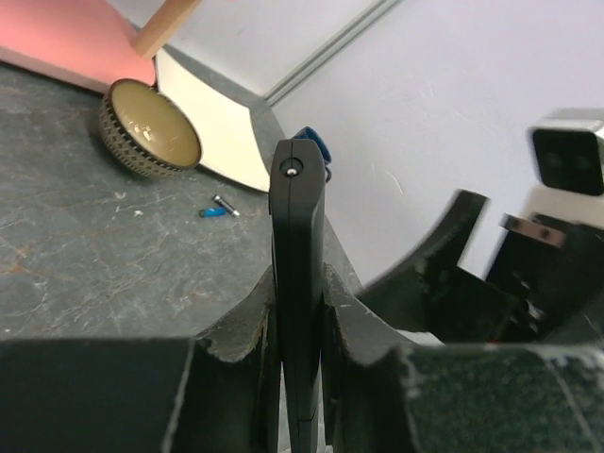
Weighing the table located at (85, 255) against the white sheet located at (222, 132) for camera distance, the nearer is the table.
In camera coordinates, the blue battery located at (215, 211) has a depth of 48 centimeters.
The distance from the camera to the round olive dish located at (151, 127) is 42 centimeters.
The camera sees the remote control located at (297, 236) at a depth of 8 centimeters.
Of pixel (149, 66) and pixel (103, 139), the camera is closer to pixel (103, 139).
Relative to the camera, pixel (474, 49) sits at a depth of 74 centimeters.
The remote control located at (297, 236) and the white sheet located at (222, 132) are 56 centimeters apart.
